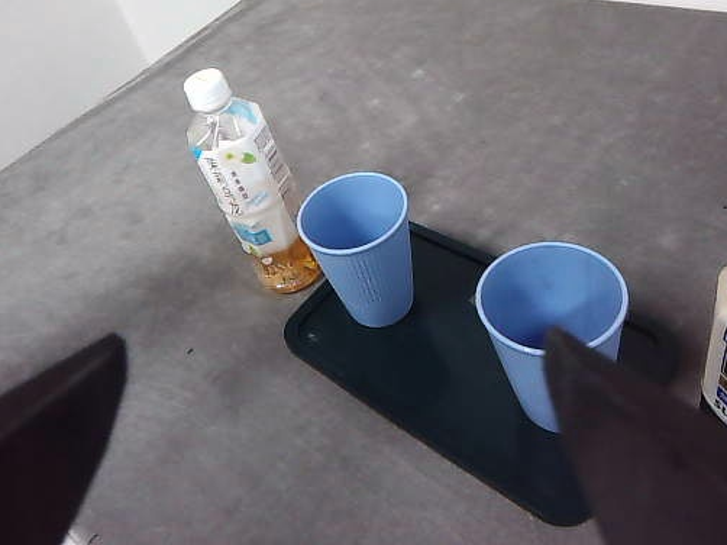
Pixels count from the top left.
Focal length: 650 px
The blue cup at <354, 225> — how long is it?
around 0.117 meters
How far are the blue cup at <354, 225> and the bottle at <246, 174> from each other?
around 0.100 meters
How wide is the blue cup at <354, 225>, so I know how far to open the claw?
around 0.070 meters
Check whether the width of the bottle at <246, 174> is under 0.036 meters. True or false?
false
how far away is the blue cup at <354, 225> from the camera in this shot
around 0.520 meters
